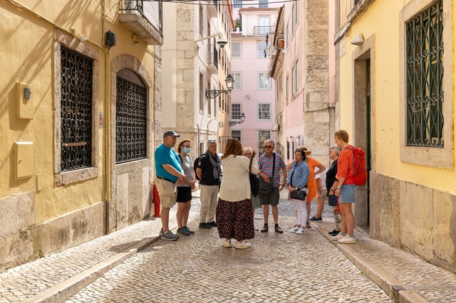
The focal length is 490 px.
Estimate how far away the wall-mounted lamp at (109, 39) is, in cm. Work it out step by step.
Opposite edges: (109, 30), (109, 47)
True size ≈ 29.1 cm
Size in the image = 47 - 30 = 17 px
Distance from the camera = focal length × true size / size in the image = 490 × 29.1 / 17 = 838.8 cm
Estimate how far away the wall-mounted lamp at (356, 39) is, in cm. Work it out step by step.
Opposite edges: (351, 44), (362, 34)
True size ≈ 27.5 cm
Size in the image = √((362 - 351)² + (44 - 34)²) = 15 px
Distance from the camera = focal length × true size / size in the image = 490 × 27.5 / 15 = 898.3 cm
